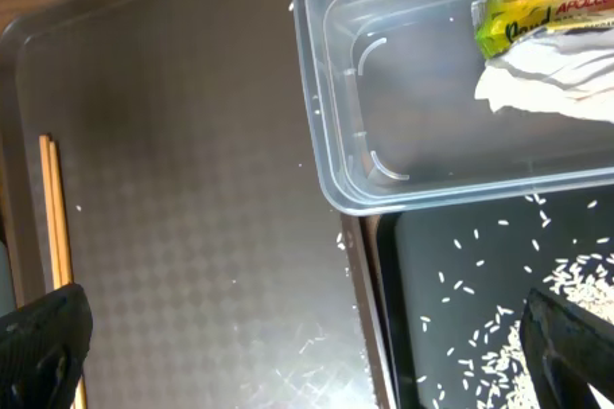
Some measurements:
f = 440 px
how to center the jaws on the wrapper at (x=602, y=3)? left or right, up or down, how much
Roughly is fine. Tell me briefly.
18cm to the right and 5cm up.
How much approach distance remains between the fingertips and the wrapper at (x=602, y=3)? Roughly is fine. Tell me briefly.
Roughly 20cm.
